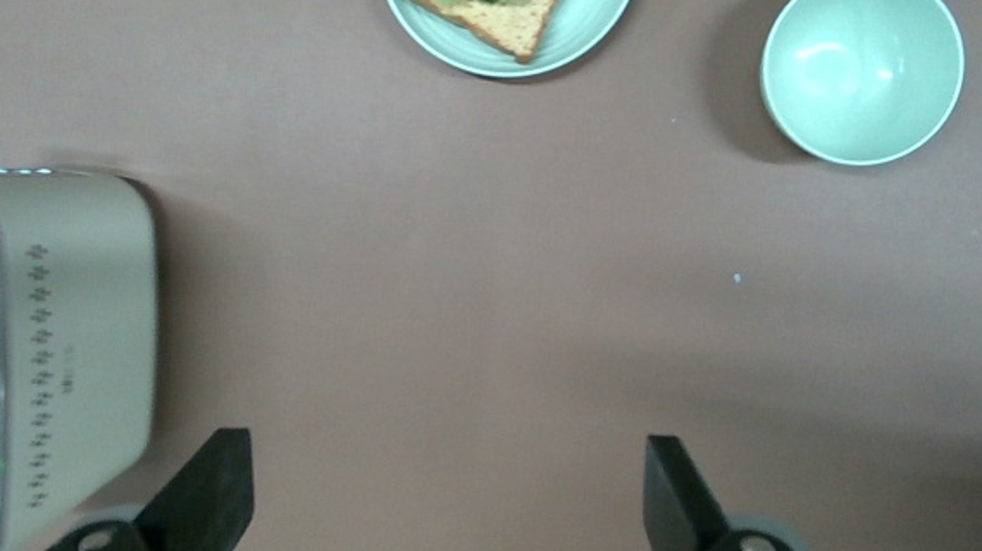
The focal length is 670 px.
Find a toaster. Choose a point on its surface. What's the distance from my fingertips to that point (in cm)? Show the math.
Where the fingertips would meet: pixel (449, 471), depth ≈ 16.4 cm
Toaster: pixel (43, 250), depth ≈ 41.4 cm
Ahead = object depth − fingertip depth = 41.4 − 16.4 = 25.0 cm
Right of the fingertips ≈ -26.9 cm
Down from the fingertips ≈ -4.3 cm
Straight-line distance = √(ahead² + right² + down²) = √(25.0² + (-26.9)² + (-4.3)²) = 37.0 cm
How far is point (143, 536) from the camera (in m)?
0.112
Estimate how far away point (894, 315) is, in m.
0.516
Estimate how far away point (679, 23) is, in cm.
51.0
